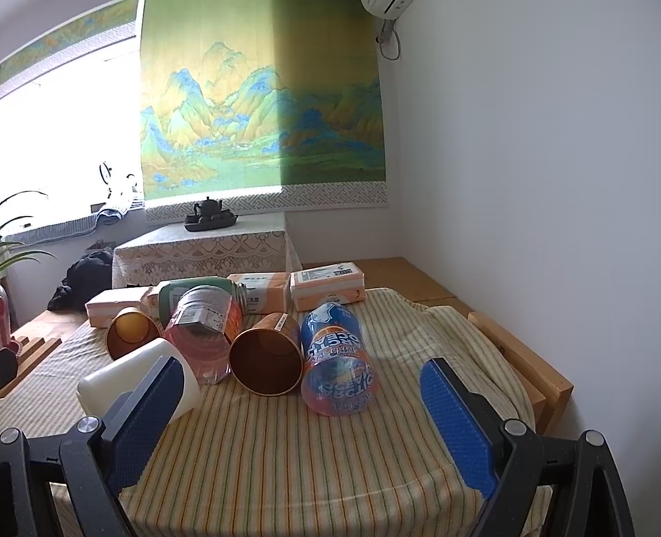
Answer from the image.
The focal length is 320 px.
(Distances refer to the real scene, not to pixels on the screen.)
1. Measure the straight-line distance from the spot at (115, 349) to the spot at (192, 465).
7.9 inches.
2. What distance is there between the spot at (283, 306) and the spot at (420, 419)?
11.4 inches.
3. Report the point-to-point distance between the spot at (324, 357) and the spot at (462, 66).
51.3 inches.
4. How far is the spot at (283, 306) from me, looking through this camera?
19.0 inches.
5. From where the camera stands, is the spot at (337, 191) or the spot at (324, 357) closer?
The spot at (324, 357).
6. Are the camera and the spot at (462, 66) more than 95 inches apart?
No.
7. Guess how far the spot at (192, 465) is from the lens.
7.8 inches.
